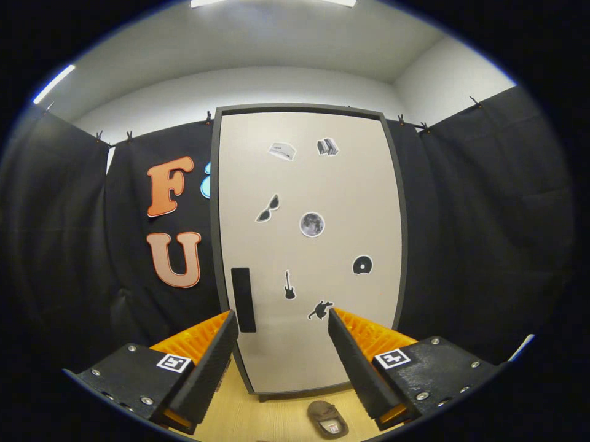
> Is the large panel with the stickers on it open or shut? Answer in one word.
Shut
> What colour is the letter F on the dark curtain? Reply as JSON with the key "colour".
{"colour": "orange"}
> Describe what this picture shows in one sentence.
A two-fingered gripper faces a pale, dark-framed door-like panel with black-and-white stickers on it, with black curtains on both sides, colourful letters on the left and a brown shoe-like item on the floor.
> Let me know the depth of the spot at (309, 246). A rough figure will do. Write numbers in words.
thirty-three centimetres
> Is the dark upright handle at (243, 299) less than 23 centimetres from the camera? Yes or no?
no
